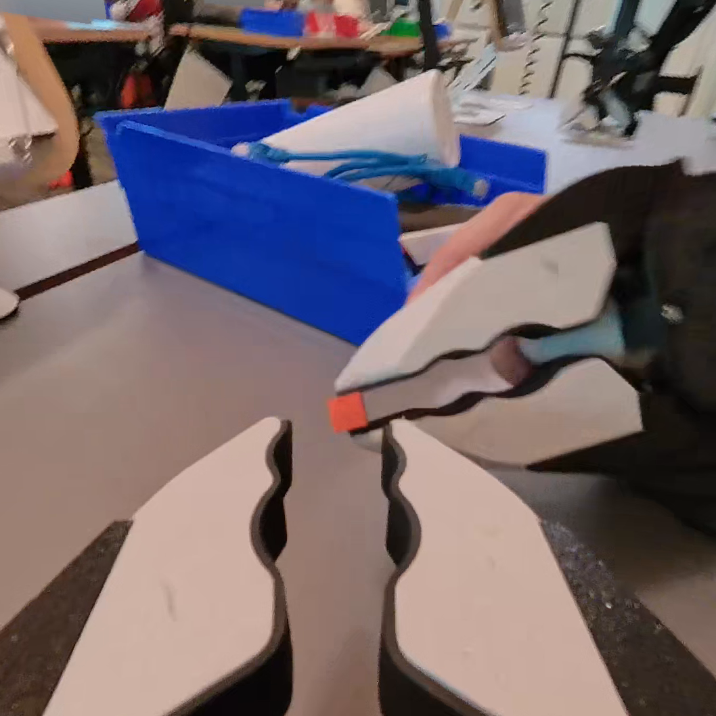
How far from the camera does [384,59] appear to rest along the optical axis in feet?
14.136

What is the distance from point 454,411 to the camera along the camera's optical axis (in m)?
0.168

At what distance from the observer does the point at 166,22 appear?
11.301ft

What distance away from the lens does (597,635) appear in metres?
0.068

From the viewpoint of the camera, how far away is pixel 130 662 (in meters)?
0.061

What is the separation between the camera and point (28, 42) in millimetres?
382

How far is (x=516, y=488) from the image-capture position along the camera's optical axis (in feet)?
0.878

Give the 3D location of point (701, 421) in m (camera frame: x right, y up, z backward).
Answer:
(0.113, -0.024, -0.183)

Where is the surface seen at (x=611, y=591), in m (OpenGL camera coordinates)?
(0.037, -0.035, -0.076)

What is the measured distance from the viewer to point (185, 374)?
0.335 meters

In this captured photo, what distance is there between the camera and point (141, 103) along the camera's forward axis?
4820 mm
